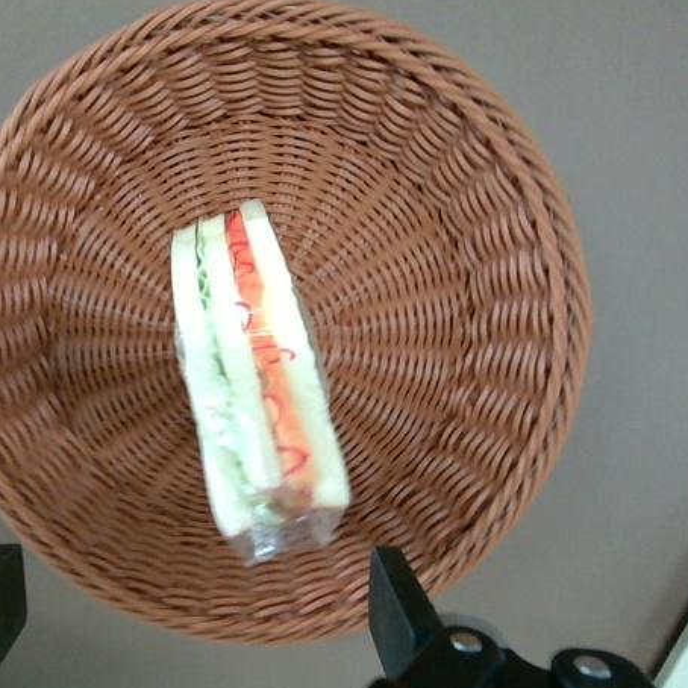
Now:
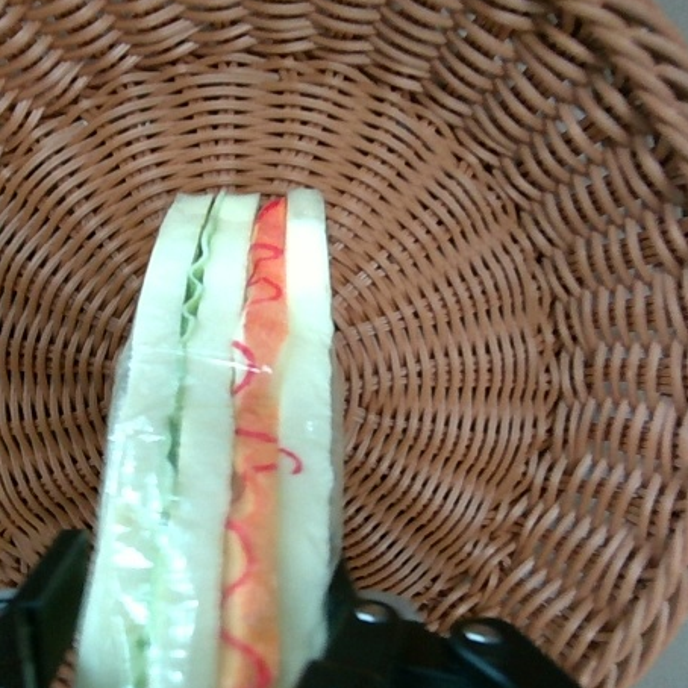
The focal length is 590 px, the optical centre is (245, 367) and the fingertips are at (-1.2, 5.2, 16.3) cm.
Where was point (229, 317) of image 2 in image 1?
[229, 290]
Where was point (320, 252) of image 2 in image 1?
[267, 235]
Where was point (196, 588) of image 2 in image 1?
[255, 430]
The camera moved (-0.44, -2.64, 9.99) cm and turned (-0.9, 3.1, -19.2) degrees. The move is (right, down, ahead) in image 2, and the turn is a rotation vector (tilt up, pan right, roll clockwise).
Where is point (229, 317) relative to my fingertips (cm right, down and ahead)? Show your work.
In image 1: (229, 290)
Lens distortion: small
With the camera's turn undone = (229, 290) rotated by (0.9, -3.1, 19.2) degrees = (225, 274)
Shift in y = 274 - 317 = -43 px
Pixels from centre = 274 - 367 = -93 px
Depth = (focal length * move down - pixels from centre * move ahead) / shift = (590 * (-2.64) - (-93) * 9.99) / (-43) = (-1557.6 - (-929.07)) / (-43) = -628.53 / (-43) = 14.6 cm
Right of the camera = (x - centre x) * depth / focal length = (229 - 245) * 14.6 / 590 = -0.4 cm
Down from the camera = (y - centre y) * depth / focal length = (317 - 367) * 14.6 / 590 = -1.2 cm
Offset = (right, down, depth) - fingertips = (-0.4, -1.2, 14.6) - (-1.2, 5.2, 16.3) = (0.8, -6.4, -1.7) cm
Between the fingers? no
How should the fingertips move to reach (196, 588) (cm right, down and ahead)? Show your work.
In image 1: (255, 430)
Lens distortion: small
With the camera's turn undone = (255, 430) rotated by (0.9, -3.1, 19.2) degrees = (204, 415)
Shift in y = 415 - 588 = -173 px
Pixels from centre = 415 - 367 = 48 px
Depth = (focal length * move down - pixels from centre * move ahead) / shift = (590 * (-2.64) - 48 * 9.99) / (-173) = (-1557.6 - 479.52) / (-173) = -2037.12 / (-173) = 11.8 cm
Right of the camera = (x - centre x) * depth / focal length = (196 - 245) * 11.8 / 590 = -1.0 cm
Down from the camera = (y - centre y) * depth / focal length = (588 - 367) * 11.8 / 590 = 4.4 cm
Offset = (right, down, depth) - fingertips = (-1.0, 4.4, 11.8) - (-1.2, 5.2, 16.3) = (0.2, -0.8, -4.5) cm
Between the fingers? maybe
